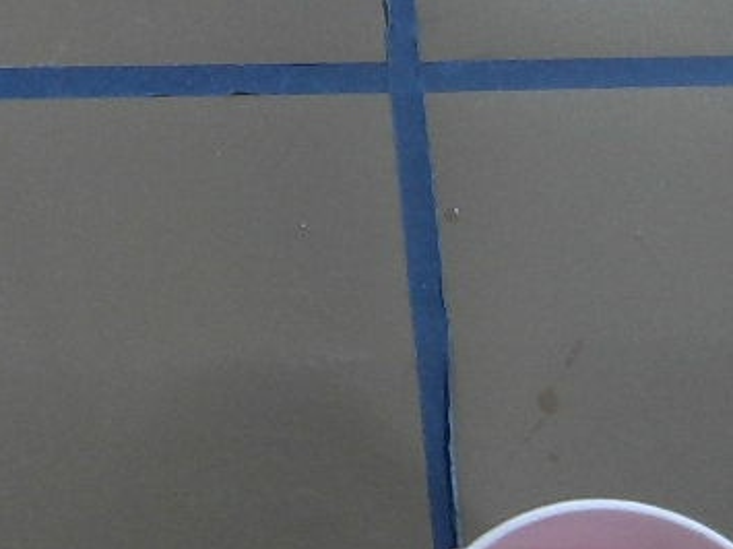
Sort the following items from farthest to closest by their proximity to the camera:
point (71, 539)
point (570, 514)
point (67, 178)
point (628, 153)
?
point (628, 153)
point (67, 178)
point (71, 539)
point (570, 514)

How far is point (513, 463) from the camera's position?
249 millimetres

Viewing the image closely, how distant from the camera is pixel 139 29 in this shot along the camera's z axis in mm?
269

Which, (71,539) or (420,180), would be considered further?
(420,180)

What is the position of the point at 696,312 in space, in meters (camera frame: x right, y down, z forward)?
(0.090, 0.010, 0.266)

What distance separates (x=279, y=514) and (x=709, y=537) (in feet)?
0.345

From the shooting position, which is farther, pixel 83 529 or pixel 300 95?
pixel 300 95

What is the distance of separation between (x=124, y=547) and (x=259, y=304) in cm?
6.8

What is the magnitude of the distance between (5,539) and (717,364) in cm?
18.8

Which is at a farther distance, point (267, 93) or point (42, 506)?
point (267, 93)

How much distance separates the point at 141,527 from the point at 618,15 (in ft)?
0.651

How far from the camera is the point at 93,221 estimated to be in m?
0.253

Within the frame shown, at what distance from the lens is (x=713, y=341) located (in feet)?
0.866

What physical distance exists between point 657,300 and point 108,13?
0.570 feet

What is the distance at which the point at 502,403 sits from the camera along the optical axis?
9.95 inches

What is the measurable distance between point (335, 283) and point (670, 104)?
11.4cm

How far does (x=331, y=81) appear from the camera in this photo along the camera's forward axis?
272mm

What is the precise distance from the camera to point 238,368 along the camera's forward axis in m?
0.247

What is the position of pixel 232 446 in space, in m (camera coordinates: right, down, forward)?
(-0.034, 0.043, 0.242)

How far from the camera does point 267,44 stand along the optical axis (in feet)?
0.895

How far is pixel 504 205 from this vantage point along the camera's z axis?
0.268m

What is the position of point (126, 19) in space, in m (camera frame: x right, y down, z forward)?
(-0.068, -0.073, 0.270)

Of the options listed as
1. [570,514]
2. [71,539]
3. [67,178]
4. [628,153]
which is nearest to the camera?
[570,514]
